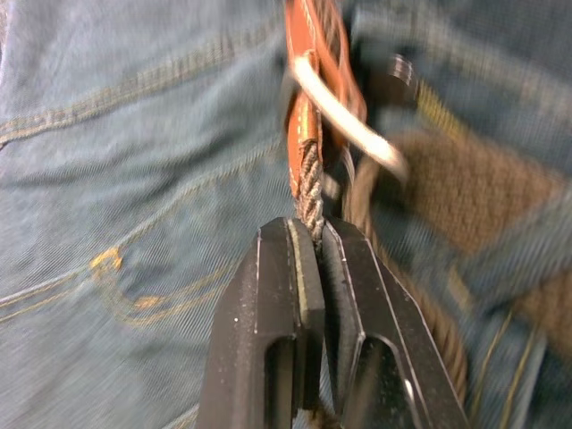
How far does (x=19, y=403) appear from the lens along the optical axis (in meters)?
0.170

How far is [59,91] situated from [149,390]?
0.172 m

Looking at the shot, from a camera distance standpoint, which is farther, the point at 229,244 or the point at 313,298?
the point at 229,244

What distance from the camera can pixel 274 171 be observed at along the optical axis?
0.138 m

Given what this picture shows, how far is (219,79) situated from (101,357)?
13.7 cm

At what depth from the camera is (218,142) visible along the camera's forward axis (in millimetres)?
152

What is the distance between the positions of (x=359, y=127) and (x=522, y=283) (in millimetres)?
57

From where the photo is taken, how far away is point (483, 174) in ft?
0.316

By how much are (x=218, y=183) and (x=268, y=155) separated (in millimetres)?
25

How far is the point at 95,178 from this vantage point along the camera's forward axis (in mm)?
178

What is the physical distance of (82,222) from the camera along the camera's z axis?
0.573 feet

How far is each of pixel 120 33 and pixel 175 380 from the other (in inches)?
7.12

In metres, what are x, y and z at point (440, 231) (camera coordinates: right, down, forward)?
(0.046, 0.005, 0.104)

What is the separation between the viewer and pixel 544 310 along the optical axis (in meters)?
0.085

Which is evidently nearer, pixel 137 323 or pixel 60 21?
pixel 137 323

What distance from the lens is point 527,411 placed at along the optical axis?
0.288 feet

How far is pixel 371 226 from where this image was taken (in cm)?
10.7

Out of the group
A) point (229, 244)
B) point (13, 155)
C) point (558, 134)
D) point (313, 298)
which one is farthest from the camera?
point (13, 155)

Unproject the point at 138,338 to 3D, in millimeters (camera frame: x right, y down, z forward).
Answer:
(-64, 54, 152)

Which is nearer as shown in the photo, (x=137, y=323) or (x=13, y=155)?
(x=137, y=323)

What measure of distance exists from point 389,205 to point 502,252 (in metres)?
0.034

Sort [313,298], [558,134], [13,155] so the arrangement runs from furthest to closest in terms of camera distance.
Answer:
[13,155], [558,134], [313,298]

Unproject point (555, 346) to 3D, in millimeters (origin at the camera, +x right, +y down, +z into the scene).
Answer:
(67, 32, 85)
